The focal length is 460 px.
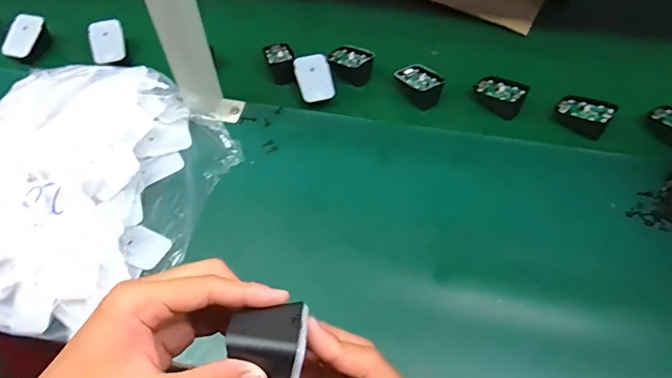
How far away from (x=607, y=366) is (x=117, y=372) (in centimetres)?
44.1

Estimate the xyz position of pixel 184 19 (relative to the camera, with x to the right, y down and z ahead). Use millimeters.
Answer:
(-174, -194, 531)

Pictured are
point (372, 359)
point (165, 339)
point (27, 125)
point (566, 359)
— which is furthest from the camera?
point (27, 125)

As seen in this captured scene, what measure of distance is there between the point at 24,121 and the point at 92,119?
7.7cm

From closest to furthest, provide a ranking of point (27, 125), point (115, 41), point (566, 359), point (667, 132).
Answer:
point (566, 359), point (27, 125), point (667, 132), point (115, 41)

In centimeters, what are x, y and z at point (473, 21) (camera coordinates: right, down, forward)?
(22.8, -28.0, 77.1)

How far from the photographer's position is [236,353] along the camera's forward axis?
0.248 meters

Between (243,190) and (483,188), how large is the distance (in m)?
0.290

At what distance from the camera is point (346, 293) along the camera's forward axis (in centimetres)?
49.4

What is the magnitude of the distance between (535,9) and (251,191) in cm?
57.2

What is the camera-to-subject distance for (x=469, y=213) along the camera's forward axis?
549 millimetres

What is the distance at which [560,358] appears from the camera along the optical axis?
0.460 metres

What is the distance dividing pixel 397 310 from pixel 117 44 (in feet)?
1.834

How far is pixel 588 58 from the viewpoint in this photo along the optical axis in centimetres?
69.0

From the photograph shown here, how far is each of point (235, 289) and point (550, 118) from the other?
0.546 m

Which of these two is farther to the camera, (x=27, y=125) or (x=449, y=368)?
(x=27, y=125)

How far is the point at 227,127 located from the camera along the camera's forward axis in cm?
60.6

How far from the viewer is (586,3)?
32.31 inches

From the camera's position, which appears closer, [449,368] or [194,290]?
[194,290]

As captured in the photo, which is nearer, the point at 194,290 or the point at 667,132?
the point at 194,290

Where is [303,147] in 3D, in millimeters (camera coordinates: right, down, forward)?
(-42, -54, 600)

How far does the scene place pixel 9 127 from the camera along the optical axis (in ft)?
1.711

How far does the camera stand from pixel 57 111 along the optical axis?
517 millimetres
